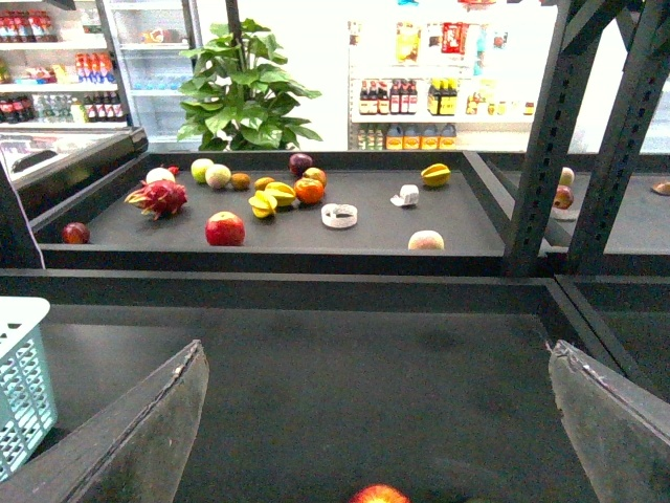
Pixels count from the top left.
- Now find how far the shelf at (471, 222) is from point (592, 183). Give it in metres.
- 0.401m
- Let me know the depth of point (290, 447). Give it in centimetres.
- 57.3cm
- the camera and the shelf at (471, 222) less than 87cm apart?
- no
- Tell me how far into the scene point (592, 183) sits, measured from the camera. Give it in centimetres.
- 73.9cm
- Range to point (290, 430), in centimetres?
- 59.6cm
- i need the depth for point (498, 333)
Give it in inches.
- 29.7in
